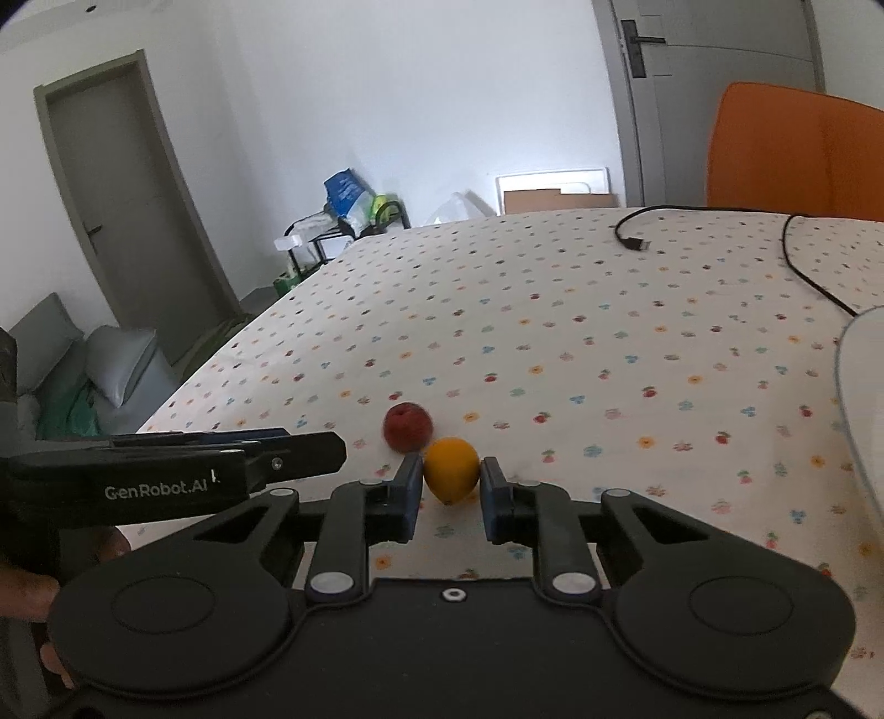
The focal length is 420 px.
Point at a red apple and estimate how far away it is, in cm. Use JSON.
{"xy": [406, 423], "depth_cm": 19.8}
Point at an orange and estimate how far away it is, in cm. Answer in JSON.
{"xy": [449, 460], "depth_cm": 13.5}
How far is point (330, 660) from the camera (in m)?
0.040
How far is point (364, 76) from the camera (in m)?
1.472
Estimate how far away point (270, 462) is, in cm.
12.5
